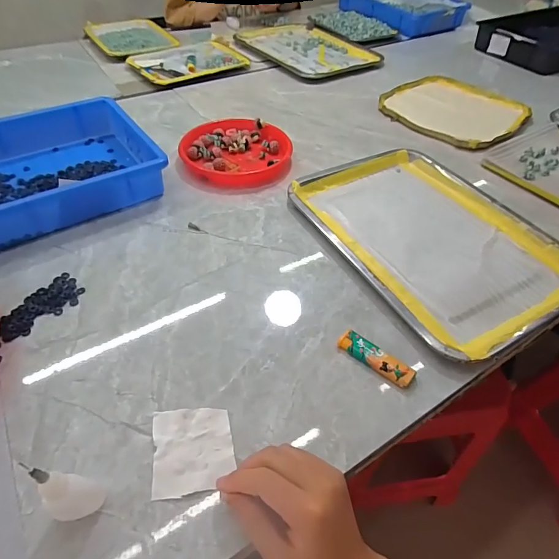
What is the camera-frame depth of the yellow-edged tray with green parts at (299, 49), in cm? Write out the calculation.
Opposite edges: (235, 35), (383, 61)
True span across the line of sight ≈ 40.0 cm
Apparent span = √((383 − 235)² + (61 − 35)²) = 150 px
Focal length ≈ 380 px
Distance from the camera = focal length × true span ÷ apparent span = 380 × 40.0 ÷ 150 = 101.3 cm
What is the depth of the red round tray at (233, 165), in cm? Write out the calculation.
Opposite edges: (178, 154), (293, 154)
True span across the line of sight ≈ 19.2 cm
Apparent span = 293 − 178 = 115 px
Distance from the camera = focal length × true span ÷ apparent span = 380 × 19.2 ÷ 115 = 63.4 cm
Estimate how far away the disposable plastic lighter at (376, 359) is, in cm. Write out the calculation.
Opposite edges: (340, 336), (412, 382)
True span across the line of sight ≈ 8.4 cm
Apparent span = √((412 − 340)² + (382 − 336)²) = 85 px
Distance from the camera = focal length × true span ÷ apparent span = 380 × 8.4 ÷ 85 = 37.6 cm
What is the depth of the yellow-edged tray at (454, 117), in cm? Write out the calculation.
Opposite edges: (391, 89), (514, 134)
True span across the line of sight ≈ 26.8 cm
Apparent span = √((514 − 391)² + (134 − 89)²) = 131 px
Distance from the camera = focal length × true span ÷ apparent span = 380 × 26.8 ÷ 131 = 77.7 cm
